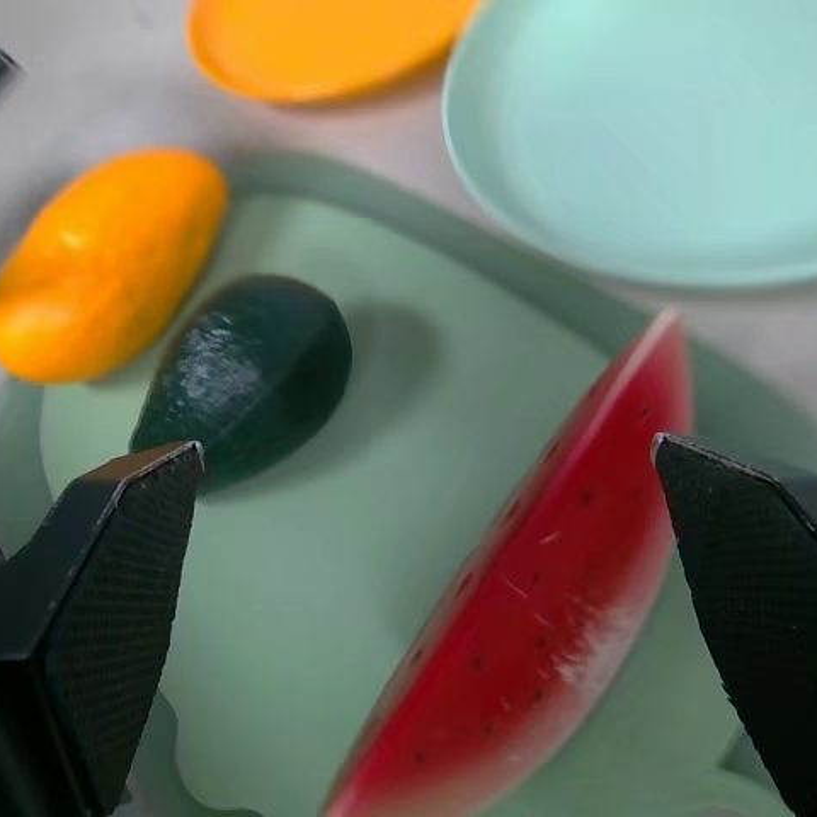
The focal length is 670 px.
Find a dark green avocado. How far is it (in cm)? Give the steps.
Location: (252, 378)
Edges: (176, 340), (320, 428)
Size in pixels = sqrt((320 - 176)^2 + (428 - 340)^2) = 169 px
True size ≈ 5.3 cm
Distance from the camera = focal length * true size / size in pixels = 670 * 5.3 / 169 = 21.0 cm
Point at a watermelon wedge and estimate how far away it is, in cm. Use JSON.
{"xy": [565, 622], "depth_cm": 14.5}
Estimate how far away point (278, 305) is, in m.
0.204
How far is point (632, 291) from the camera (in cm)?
21.2
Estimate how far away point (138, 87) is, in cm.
37.4
